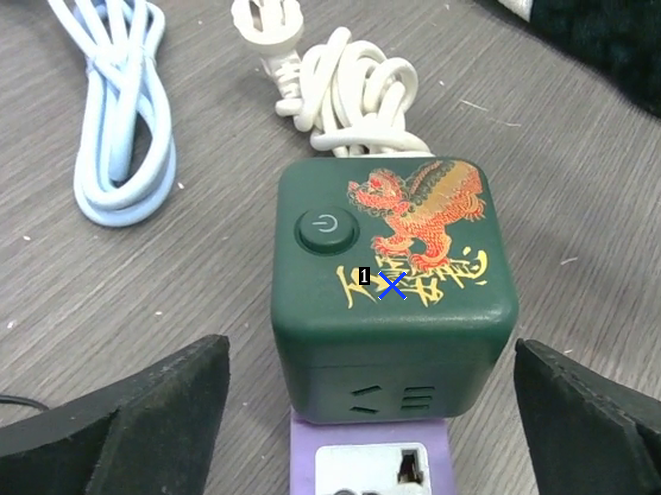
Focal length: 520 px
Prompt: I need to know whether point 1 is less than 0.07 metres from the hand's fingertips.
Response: Yes.

